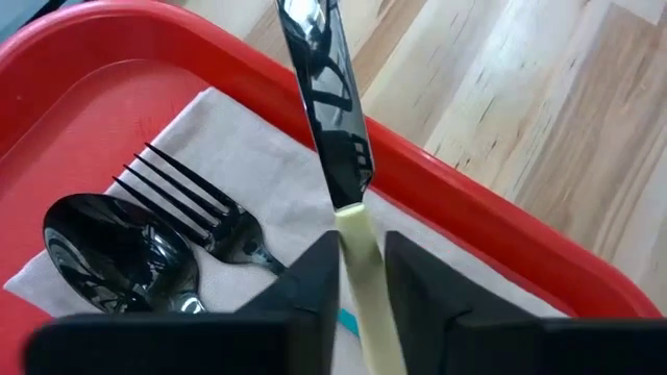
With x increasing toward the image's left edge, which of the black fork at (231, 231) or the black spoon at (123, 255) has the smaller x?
the black fork

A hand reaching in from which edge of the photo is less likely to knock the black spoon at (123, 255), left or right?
right

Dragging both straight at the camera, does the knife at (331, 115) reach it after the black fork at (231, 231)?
no

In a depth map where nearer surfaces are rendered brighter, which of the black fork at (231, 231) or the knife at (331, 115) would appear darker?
the black fork

